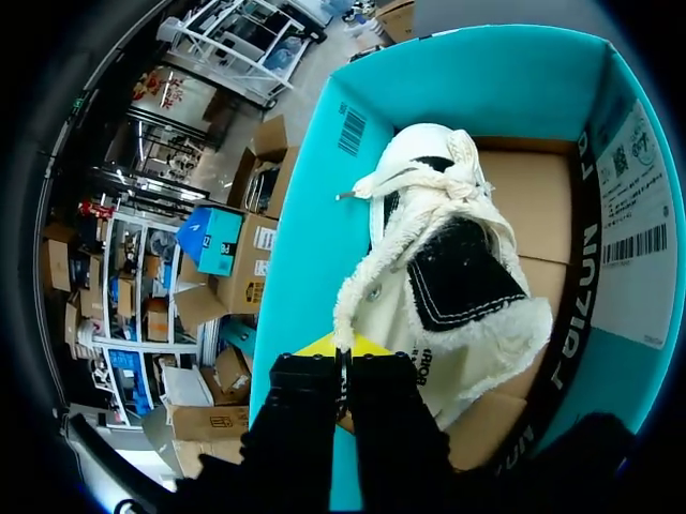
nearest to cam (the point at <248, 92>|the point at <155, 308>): the point at <155, 308>
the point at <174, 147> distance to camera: 2.31 meters
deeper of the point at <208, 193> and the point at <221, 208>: the point at <208, 193>
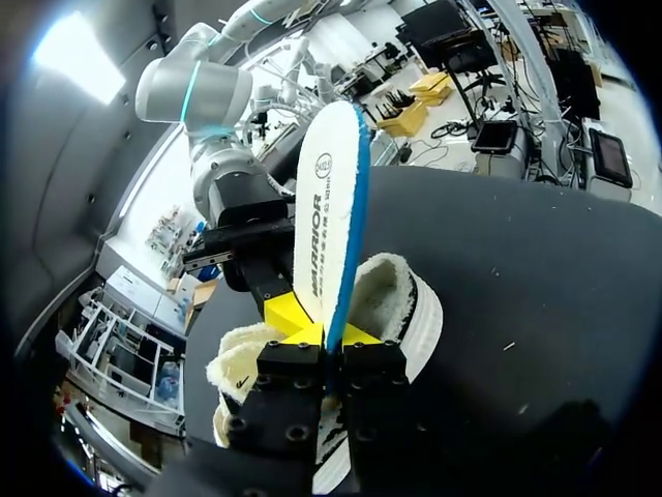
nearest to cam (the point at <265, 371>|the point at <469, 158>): the point at <265, 371>
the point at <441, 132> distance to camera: 1.59 meters
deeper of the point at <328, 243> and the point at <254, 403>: the point at <328, 243>
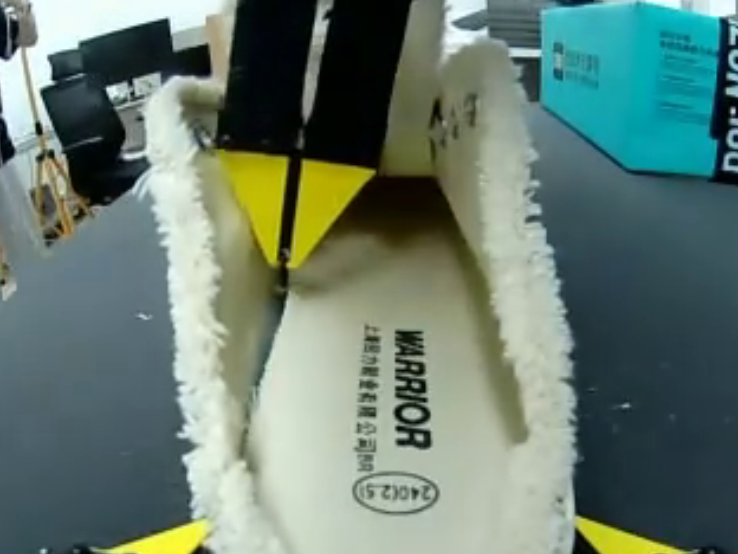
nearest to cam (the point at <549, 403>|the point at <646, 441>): the point at <549, 403>
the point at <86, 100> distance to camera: 2.24 meters
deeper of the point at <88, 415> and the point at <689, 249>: the point at <689, 249>
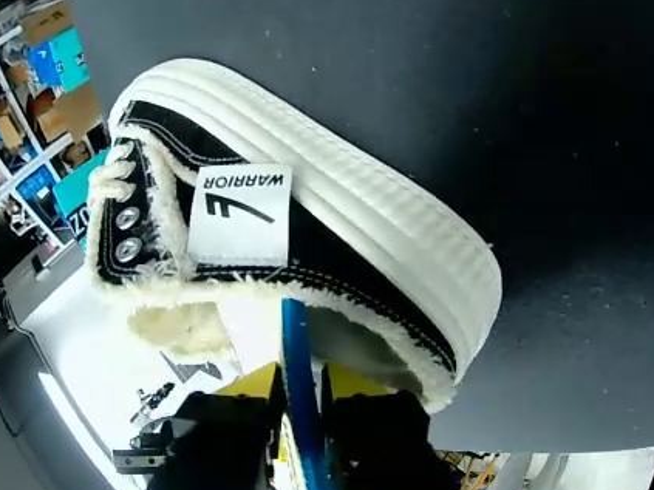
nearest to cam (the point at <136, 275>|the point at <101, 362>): the point at <136, 275>
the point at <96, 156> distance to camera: 0.45 meters
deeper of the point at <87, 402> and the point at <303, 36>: the point at <87, 402>
